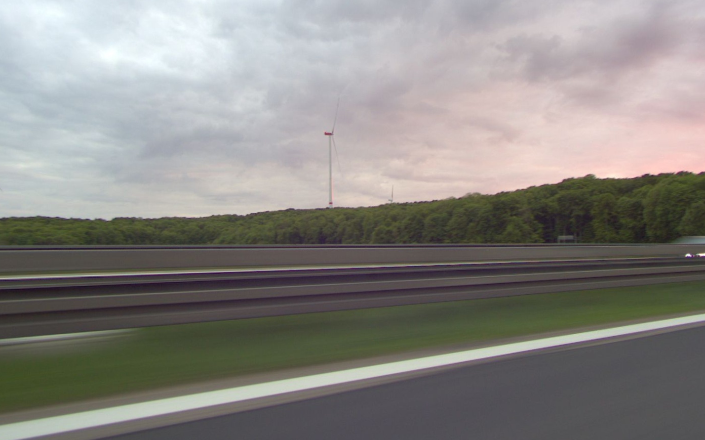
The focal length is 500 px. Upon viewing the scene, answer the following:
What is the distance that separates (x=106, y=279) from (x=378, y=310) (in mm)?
3747

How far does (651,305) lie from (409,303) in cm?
543

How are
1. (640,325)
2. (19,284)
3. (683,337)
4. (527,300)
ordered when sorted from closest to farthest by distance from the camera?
(19,284) < (683,337) < (640,325) < (527,300)

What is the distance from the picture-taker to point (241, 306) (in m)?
5.23

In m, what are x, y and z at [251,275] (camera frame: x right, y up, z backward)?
(-1.60, -0.85, -7.87)

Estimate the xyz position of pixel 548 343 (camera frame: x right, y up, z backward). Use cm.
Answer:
(250, -151, -639)

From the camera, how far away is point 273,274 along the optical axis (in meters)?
7.93

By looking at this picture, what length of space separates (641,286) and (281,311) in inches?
353

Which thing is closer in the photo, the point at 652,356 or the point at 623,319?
the point at 652,356

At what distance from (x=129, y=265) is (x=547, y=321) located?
5953 millimetres

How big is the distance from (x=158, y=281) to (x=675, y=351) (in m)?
6.73

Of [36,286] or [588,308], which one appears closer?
[36,286]

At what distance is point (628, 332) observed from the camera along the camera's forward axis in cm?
716

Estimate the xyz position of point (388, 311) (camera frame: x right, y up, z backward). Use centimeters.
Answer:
(54, -133, -751)

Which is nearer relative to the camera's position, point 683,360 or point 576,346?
point 683,360

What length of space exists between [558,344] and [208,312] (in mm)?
4408

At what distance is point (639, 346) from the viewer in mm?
6431

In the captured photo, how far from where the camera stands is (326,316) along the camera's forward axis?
6.24 meters

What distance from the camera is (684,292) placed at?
417 inches

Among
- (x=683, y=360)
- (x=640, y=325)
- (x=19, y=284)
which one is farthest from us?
(x=640, y=325)

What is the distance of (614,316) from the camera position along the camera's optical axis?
27.0 ft

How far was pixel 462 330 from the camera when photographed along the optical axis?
6.74 metres

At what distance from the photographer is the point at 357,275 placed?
28.2ft
